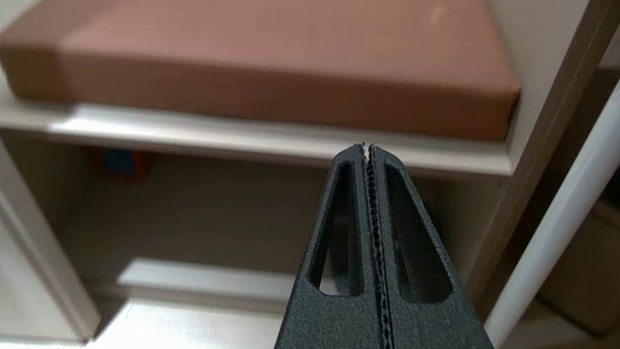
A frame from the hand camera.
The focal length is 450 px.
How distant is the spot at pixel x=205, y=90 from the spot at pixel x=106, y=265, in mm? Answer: 471 mm
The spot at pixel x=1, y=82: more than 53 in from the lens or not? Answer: no
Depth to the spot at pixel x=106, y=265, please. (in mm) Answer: 878 mm
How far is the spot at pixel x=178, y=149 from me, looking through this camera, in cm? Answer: 60.8 cm
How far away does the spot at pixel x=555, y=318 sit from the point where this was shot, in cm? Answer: 89.0 cm
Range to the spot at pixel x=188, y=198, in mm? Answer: 999 mm
